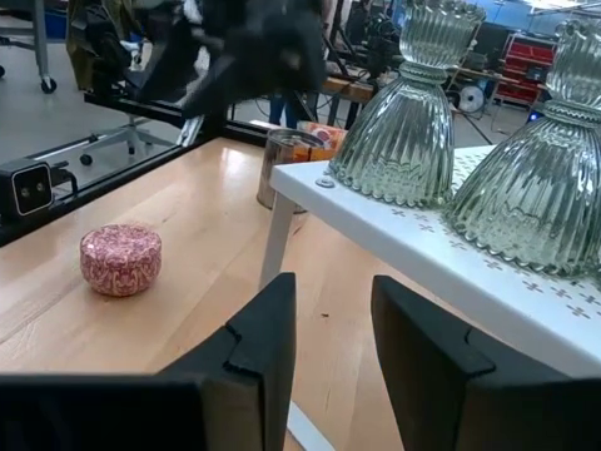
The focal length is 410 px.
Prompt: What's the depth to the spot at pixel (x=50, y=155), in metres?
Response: Estimated at 2.561 metres.

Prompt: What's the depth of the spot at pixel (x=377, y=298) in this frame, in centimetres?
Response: Depth: 9.9 centimetres.

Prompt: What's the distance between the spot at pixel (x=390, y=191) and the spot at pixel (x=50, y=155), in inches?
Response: Looks like 114.4 inches.

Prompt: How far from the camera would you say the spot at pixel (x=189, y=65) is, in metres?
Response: Somewhere near 0.334 metres.

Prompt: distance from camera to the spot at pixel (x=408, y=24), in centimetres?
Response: That's 19.3 centimetres.

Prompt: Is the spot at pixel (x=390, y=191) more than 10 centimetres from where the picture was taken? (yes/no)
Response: yes

